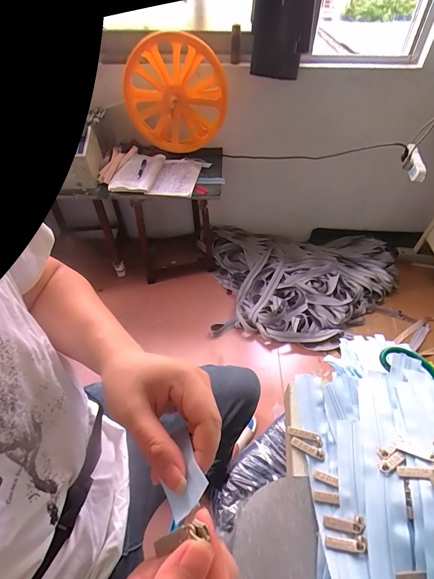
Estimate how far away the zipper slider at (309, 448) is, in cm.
35.6
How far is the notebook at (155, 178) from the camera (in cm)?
116.8
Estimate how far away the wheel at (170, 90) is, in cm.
107.3
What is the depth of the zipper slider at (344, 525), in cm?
29.4
